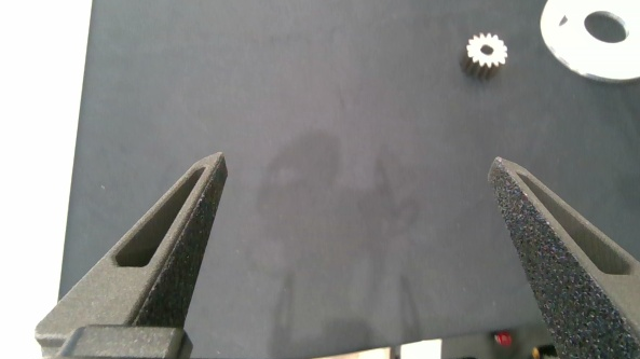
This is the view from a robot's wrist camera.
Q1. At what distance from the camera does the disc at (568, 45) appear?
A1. The camera is 0.389 meters from the disc at (568, 45).

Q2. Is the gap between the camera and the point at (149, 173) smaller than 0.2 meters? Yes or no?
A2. no

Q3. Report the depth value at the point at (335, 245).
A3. About 0.336 meters from the camera.

